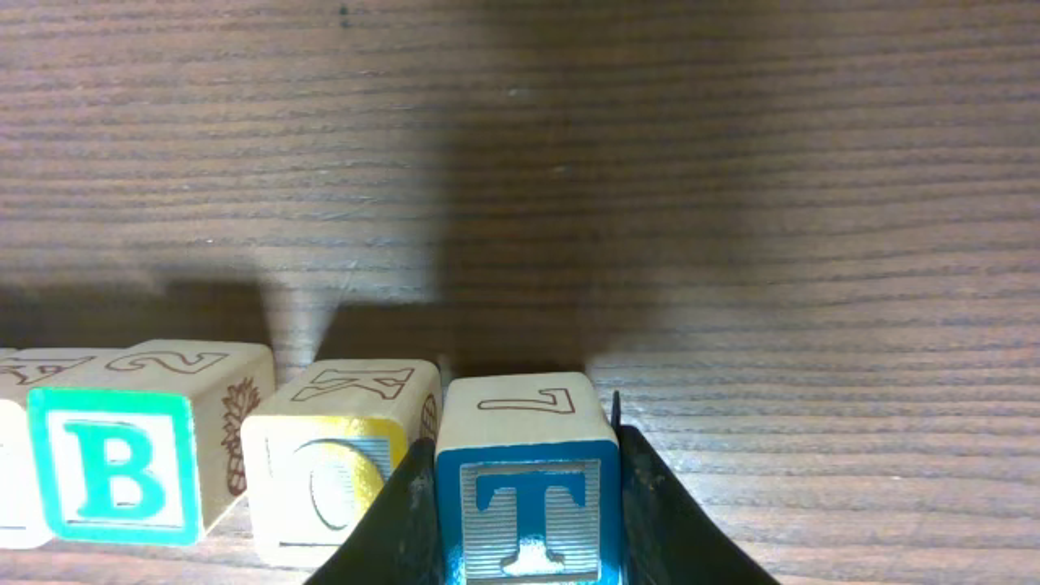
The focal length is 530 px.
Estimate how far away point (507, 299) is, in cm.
11.5
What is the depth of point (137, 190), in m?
0.11
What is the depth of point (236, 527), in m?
0.13
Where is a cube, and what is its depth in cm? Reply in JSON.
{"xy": [135, 421], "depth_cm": 9.2}
